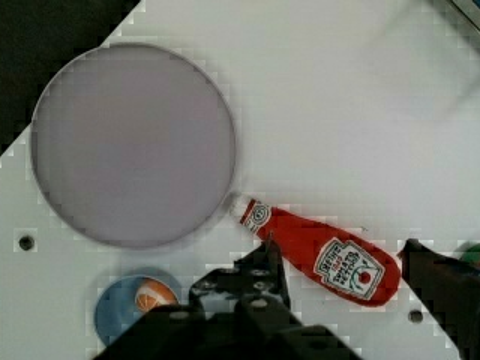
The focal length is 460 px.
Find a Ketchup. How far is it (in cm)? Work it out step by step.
Pixel: (339, 258)
Endpoints: (233, 209), (397, 290)
Apparent size = sqrt((397 - 233)^2 + (290 - 209)^2) = 183 px
Physical size ≈ 21.3 cm
Depth = focal length * physical size / apparent size = 460 * 21.3 / 183 = 53.5 cm
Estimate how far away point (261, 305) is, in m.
0.110
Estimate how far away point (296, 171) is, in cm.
57.8
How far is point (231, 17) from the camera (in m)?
0.583
